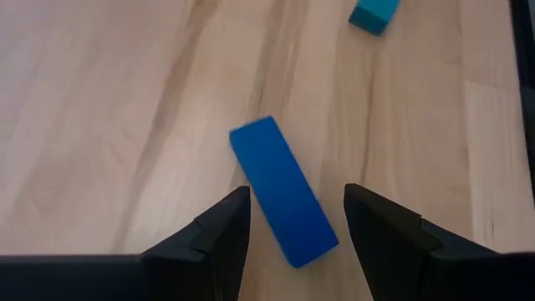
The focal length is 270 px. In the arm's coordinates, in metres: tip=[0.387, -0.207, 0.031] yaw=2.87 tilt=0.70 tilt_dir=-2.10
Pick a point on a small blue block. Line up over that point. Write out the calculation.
Small blue block: at (292, 210)
Spot straight below the gripper: (283, 206)
Offset right in the image ≈ 0.004 m
Offset up in the image ≈ -0.002 m
Image right, in the arm's axes = (cos(yaw), sin(yaw)) = (cos(2.87), sin(2.87)) = (-0.963, 0.268)
Image up, in the arm's axes = (-sin(yaw), cos(yaw)) = (-0.268, -0.963)
Move = offset right × image right + offset up × image up = 0.004 × (-0.963, 0.268) + (-0.002) × (-0.268, -0.963) = (-0.003, 0.003) m
Goal = tip + move = (0.387, -0.207) + (-0.003, 0.003) = (0.384, -0.204) m
Distance to move = √((-0.003)² + 0.003²) = 0.004 m
Lined up already (within 0.02 m)? 0.004 < 0.02, so yes
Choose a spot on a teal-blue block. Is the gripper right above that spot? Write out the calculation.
Teal-blue block: at (374, 12)
Spot straight below the gripper: (283, 206)
Offset right in the image ≈ 0.059 m
Offset up in the image ≈ 0.121 m
Image right, in the arm's axes = (cos(yaw), sin(yaw)) = (cos(2.87), sin(2.87)) = (-0.963, 0.268)
Image up, in the arm's axes = (-sin(yaw), cos(yaw)) = (-0.268, -0.963)
Move = offset right × image right + offset up × image up = 0.059 × (-0.963, 0.268) + 0.121 × (-0.268, -0.963) = (-0.089, -0.101) m
Goal = tip + move = (0.387, -0.207) + (-0.089, -0.101) = (0.298, -0.308) m
Distance to move = √((-0.089)² + (-0.101)²) = 0.135 m
Lined up (within 0.02 m)? 0.135 ≥ 0.02, so no
